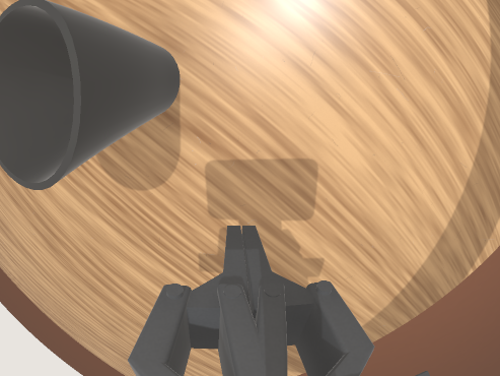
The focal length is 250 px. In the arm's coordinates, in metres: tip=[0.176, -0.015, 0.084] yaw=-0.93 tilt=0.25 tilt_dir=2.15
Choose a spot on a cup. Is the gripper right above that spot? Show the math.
Cup: pixel (44, 92)
Spot straight below the gripper: (258, 181)
Gap right in the picture ≈ -0.108 m
Gap up in the picture ≈ 0.064 m
Picture right, in the arm's axes = (cos(yaw), sin(yaw)) = (cos(-0.93), sin(-0.93)) = (0.598, -0.802)
Picture up, in the arm's axes = (-sin(yaw), cos(yaw)) = (0.802, 0.598)
Move = gap right · picture right + gap up · picture up = -0.108 · (0.598, -0.802) + 0.064 · (0.802, 0.598) = (-0.013, 0.125) m
Goal = tip + move = (0.176, -0.015) + (-0.013, 0.125) = (0.163, 0.110) m
Distance to move = √((-0.013)² + 0.125²) = 0.126 m
Lined up (within 0.02 m)? 0.126 ≥ 0.02, so no
